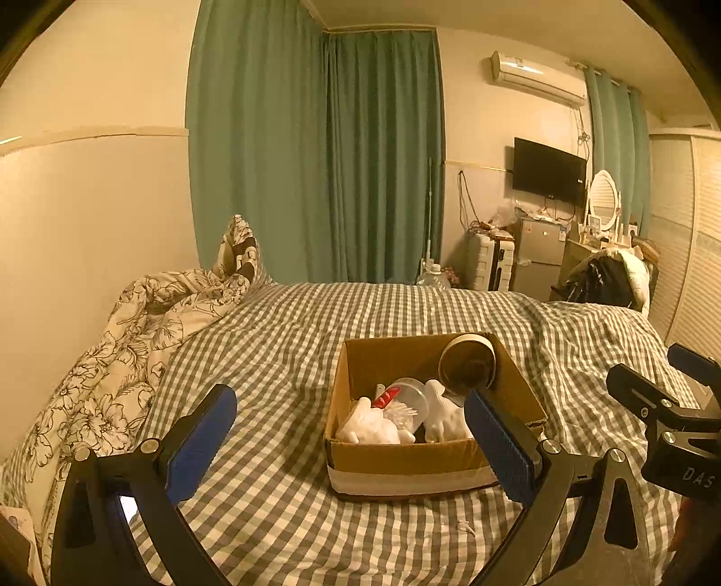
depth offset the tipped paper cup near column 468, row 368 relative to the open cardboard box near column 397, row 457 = 172 millimeters.
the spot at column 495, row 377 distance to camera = 338 millimeters.
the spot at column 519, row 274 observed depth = 1726 millimeters.
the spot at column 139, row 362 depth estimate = 405 millimeters.
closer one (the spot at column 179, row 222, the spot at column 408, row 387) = The spot at column 408, row 387.
